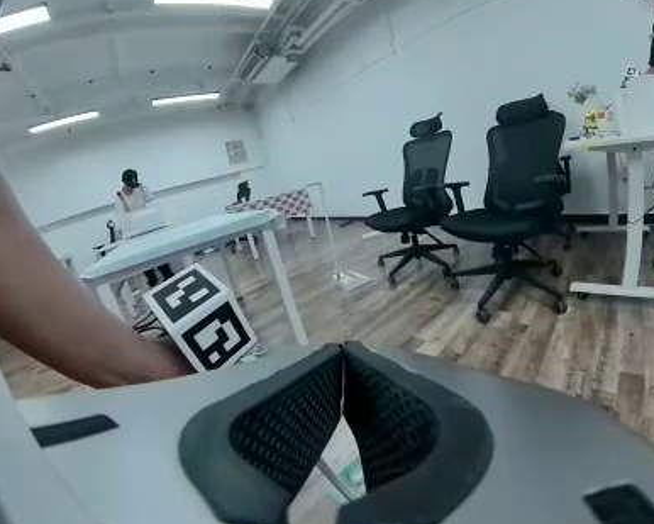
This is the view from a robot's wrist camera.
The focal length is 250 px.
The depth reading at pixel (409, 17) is 6 ft.
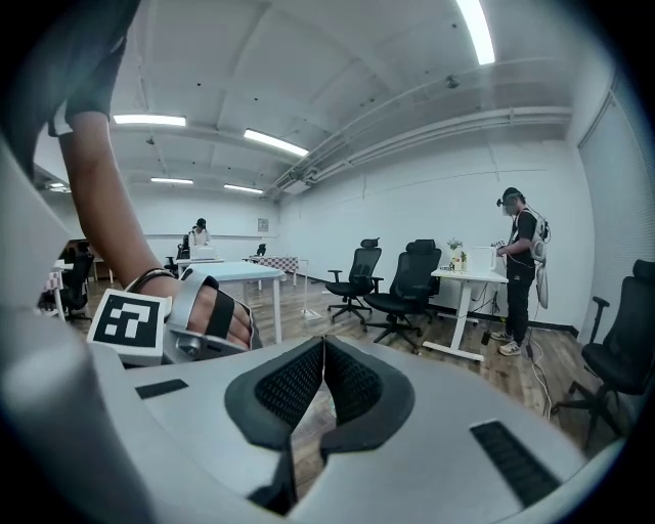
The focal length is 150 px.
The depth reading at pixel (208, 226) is 15 ft.
